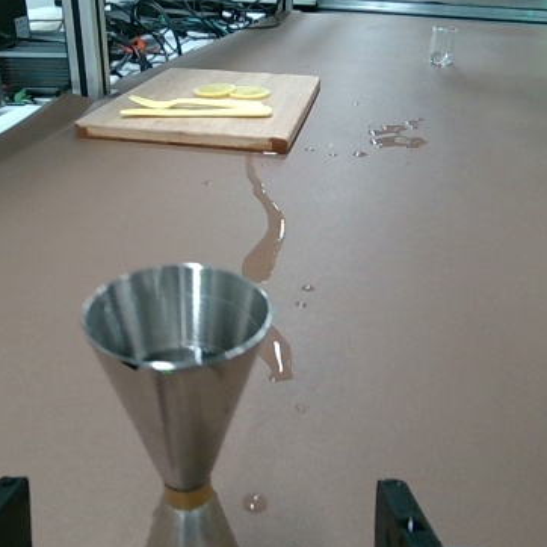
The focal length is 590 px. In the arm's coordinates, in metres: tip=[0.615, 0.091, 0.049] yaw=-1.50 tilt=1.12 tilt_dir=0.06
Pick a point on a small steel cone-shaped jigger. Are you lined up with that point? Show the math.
Small steel cone-shaped jigger: at (174, 331)
Spot straight below the gripper: (205, 490)
Offset right in the picture ≈ -0.008 m
Offset up in the picture ≈ 0.024 m
Picture right, in the arm's axes = (cos(yaw), sin(yaw)) = (cos(-1.50), sin(-1.50)) = (0.071, -0.997)
Picture up, in the arm's axes = (-sin(yaw), cos(yaw)) = (0.997, 0.071)
Move = offset right × picture right + offset up × picture up = -0.008 × (0.071, -0.997) + 0.024 × (0.997, 0.071) = (0.023, 0.010) m
Goal = tip + move = (0.615, 0.091) + (0.023, 0.010) = (0.638, 0.101) m
Length of the move = √(0.023² + 0.010²) = 0.025 m
Lined up (within 0.02 m)? 0.025 ≥ 0.02, so no
